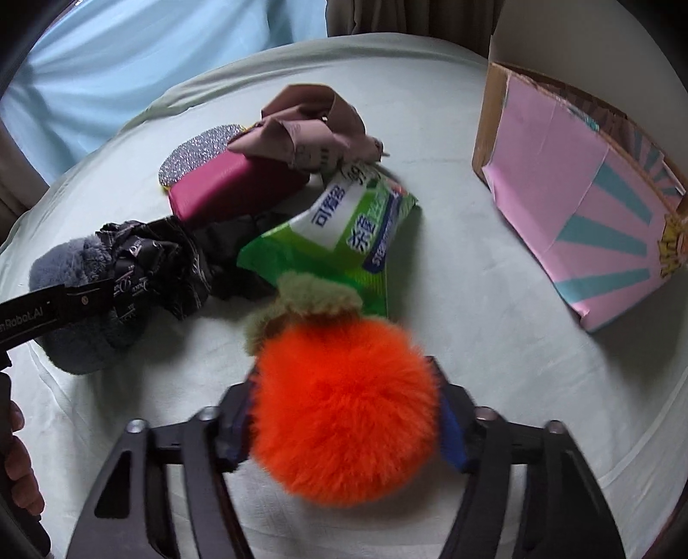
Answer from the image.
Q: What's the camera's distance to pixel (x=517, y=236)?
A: 14.6 cm
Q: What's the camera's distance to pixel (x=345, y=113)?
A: 12.0 cm
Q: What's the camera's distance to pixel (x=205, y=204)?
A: 13.7 cm
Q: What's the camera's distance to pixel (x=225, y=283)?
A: 12.8 cm
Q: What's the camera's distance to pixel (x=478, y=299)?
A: 12.7 cm
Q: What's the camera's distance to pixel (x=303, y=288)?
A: 8.9 cm
